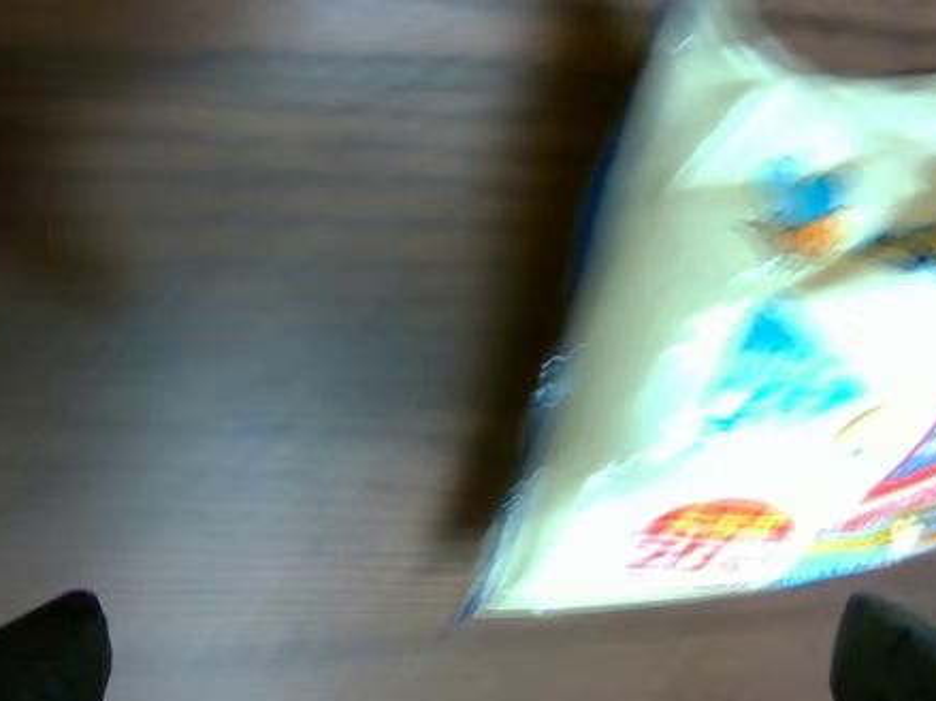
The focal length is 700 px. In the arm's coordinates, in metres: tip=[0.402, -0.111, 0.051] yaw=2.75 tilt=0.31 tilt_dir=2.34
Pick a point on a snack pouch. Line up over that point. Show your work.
Snack pouch: pixel (834, 397)
Going straight down, the gripper lands at: (371, 397)
Gap right in the picture ≈ 0.085 m
Gap up in the picture ≈ 0.006 m
Picture right, in the arm's axes = (cos(yaw), sin(yaw)) = (cos(2.75), sin(2.75)) = (-0.924, 0.382)
Picture up, in the arm's axes = (-sin(yaw), cos(yaw)) = (-0.382, -0.924)
Move = gap right × picture right + gap up × picture up = 0.085 × (-0.924, 0.382) + 0.006 × (-0.382, -0.924) = (-0.081, 0.027) m
Goal = tip + move = (0.402, -0.111) + (-0.081, 0.027) = (0.321, -0.084) m
Length of the move = √((-0.081)² + 0.027²) = 0.085 m
Lined up before moving (within 0.02 m)? 0.085 ≥ 0.02, so no
